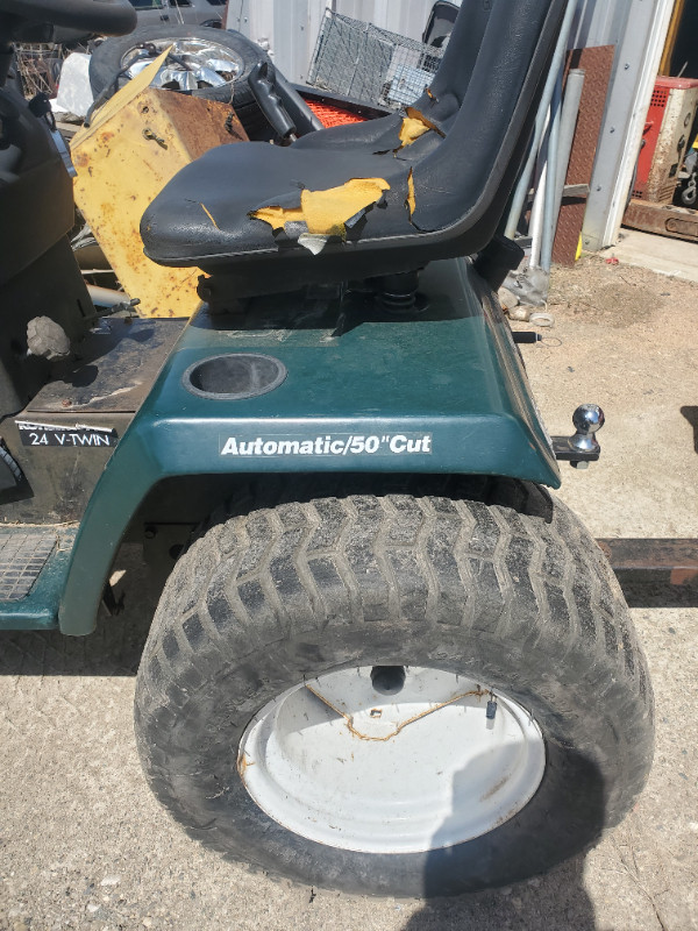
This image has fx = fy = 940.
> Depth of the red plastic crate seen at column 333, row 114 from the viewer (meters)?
2.926
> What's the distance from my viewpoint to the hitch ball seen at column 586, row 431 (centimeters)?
123.4
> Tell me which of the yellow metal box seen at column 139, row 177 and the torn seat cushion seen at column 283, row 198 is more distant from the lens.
yellow metal box
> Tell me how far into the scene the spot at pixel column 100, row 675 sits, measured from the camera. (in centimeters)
146.3
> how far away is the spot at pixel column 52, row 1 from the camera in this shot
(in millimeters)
1106
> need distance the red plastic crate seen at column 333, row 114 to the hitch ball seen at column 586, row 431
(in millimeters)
2020
